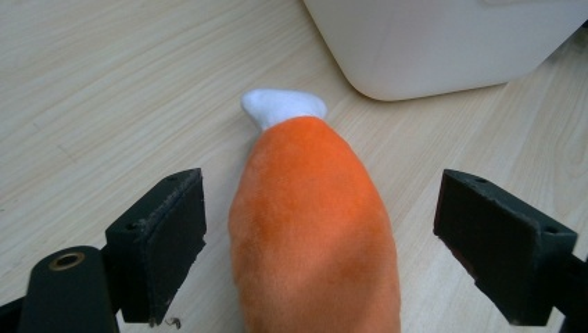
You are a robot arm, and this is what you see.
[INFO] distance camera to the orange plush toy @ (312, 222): 11.9 centimetres
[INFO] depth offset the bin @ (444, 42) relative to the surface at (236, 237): 4.1 centimetres
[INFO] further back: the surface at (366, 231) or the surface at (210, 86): the surface at (210, 86)
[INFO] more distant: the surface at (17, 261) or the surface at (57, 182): the surface at (57, 182)
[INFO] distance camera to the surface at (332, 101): 22.1 centimetres
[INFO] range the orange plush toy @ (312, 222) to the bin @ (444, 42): 13.4 centimetres
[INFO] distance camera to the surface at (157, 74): 21.8 centimetres
